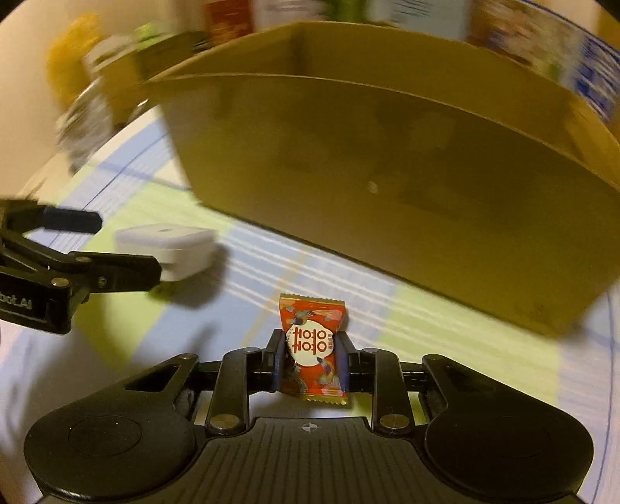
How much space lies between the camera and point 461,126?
0.293 ft

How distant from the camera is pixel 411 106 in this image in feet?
0.308

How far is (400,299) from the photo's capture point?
182 millimetres

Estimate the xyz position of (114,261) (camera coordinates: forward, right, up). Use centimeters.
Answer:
(12.0, -9.6, 0.3)

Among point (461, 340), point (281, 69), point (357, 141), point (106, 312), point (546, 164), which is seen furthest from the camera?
point (281, 69)

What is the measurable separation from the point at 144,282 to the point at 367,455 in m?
0.137

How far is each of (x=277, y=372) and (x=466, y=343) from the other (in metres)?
0.128

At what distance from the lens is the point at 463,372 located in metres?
0.075

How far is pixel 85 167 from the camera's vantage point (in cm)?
32.2

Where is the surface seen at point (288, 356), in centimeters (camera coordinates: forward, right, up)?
(12.7, -0.9, -4.0)

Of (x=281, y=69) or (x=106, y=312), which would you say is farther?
(x=281, y=69)

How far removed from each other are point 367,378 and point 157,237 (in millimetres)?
137

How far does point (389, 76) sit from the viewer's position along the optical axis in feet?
0.835

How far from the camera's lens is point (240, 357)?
91 millimetres

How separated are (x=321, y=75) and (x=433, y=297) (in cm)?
27.9

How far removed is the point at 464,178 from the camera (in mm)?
106

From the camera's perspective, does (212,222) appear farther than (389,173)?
Yes

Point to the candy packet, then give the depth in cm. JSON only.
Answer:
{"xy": [312, 349], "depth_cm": 12.9}
